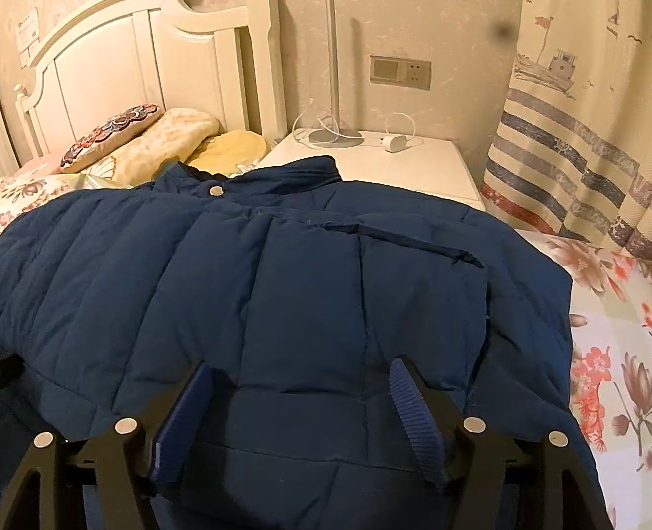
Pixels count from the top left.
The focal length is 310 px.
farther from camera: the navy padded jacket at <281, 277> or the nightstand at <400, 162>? the nightstand
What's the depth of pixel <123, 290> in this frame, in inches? 5.0in
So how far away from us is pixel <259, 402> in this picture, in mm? 98mm
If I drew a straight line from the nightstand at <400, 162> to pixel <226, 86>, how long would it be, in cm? 59.0cm
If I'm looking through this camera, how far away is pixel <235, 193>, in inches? 9.7in
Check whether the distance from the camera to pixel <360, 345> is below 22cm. yes
